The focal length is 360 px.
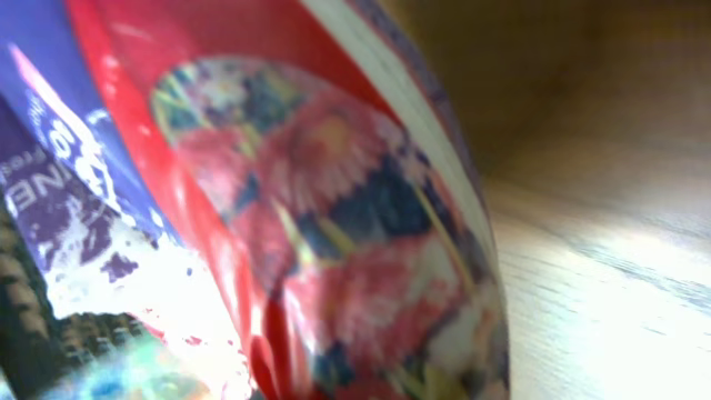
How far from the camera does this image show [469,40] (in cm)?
15.0

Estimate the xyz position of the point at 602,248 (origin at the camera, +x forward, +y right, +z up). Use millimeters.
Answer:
(133, 93, -18)

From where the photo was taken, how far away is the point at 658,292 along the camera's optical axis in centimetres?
12.3

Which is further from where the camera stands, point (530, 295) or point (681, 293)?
point (530, 295)

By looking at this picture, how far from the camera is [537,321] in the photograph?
16.4cm

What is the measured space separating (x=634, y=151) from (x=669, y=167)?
1.0 cm

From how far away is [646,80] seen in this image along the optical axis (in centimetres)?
10.9

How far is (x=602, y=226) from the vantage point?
13.0cm

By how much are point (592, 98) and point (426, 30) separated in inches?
3.08

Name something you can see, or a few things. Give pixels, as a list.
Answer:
- packet (301,223)

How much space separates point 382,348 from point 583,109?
0.113 metres

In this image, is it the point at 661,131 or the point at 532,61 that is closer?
the point at 661,131

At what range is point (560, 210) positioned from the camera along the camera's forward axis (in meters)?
0.141

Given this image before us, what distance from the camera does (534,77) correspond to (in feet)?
0.440

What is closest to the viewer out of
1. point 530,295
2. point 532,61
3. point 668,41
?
point 668,41

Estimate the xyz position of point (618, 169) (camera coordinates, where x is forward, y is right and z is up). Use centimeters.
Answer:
(12.1, 9.0, 1.0)

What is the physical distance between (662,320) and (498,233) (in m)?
0.064

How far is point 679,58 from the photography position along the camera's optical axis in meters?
0.102
